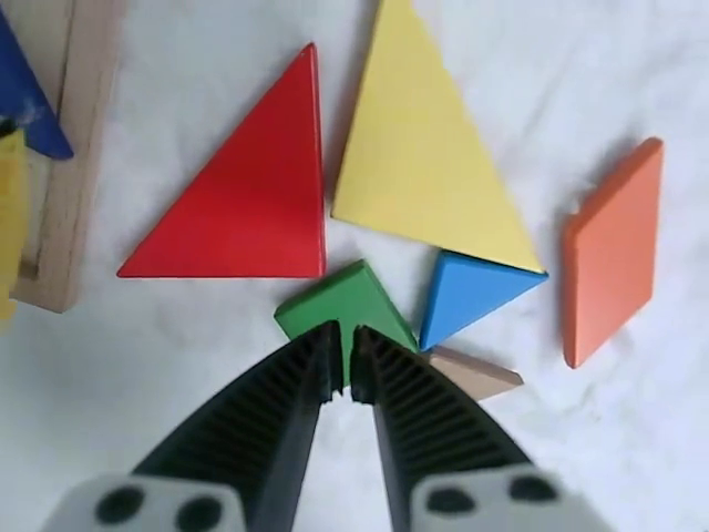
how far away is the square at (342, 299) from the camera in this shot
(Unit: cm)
16.0 cm.
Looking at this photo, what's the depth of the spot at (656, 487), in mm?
195 mm.
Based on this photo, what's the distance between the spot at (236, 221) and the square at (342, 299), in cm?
4.1 cm.
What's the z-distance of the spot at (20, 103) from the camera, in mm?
139 mm.
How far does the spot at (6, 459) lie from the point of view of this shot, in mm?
195 mm.
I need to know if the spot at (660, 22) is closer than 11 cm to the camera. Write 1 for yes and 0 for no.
0
